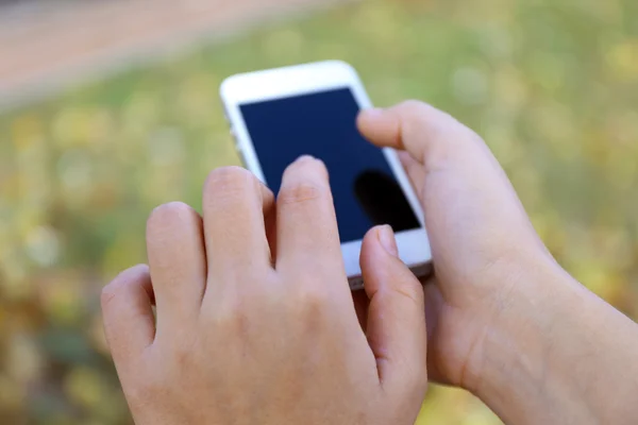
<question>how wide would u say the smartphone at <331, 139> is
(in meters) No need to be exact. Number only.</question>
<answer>0.05</answer>
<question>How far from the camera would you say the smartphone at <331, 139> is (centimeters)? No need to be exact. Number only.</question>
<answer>42</answer>
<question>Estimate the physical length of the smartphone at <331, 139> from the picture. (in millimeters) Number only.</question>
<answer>112</answer>
